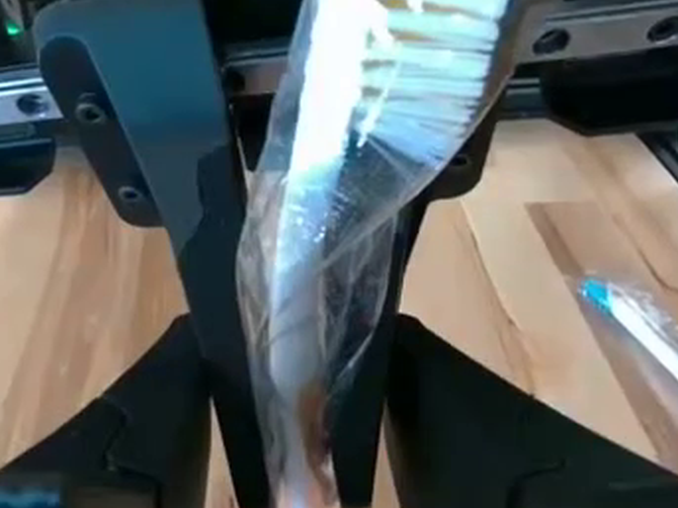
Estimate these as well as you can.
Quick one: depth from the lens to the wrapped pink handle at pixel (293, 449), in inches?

3.2

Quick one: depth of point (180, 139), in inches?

3.7

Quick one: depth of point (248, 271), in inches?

2.9

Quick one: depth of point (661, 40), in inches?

4.9

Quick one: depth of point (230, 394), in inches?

3.4

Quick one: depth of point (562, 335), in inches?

12.5

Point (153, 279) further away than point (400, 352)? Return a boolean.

true

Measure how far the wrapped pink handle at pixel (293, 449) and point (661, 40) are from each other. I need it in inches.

3.9

